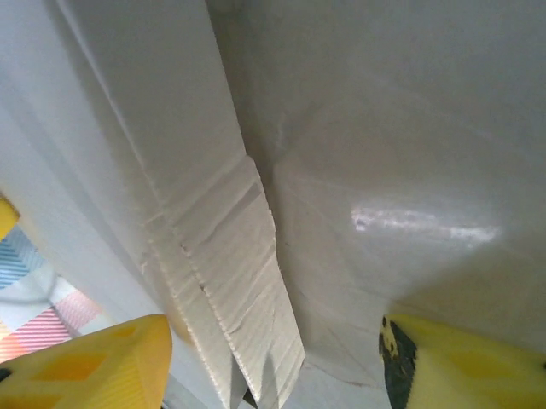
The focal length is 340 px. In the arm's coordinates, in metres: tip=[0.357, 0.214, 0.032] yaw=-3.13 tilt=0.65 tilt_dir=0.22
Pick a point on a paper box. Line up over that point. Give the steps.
Paper box: at (230, 256)
Where the gripper would land: (312, 287)
Offset right in the picture ≈ -0.011 m
Offset up in the picture ≈ 0.025 m
Picture right, in the arm's axes = (cos(yaw), sin(yaw)) = (cos(-3.13), sin(-3.13)) = (-1.000, -0.012)
Picture up, in the arm's axes = (-sin(yaw), cos(yaw)) = (0.012, -1.000)
Move = offset right * picture right + offset up * picture up = -0.011 * (-1.000, -0.012) + 0.025 * (0.012, -1.000) = (0.011, -0.025) m
New position = tip + move = (0.357, 0.214) + (0.011, -0.025) = (0.368, 0.189) m
Distance to move = sqrt(0.011^2 + (-0.025)^2) = 0.027 m
Lined up before moving (within 0.02 m)? 0.027 >= 0.02, so no
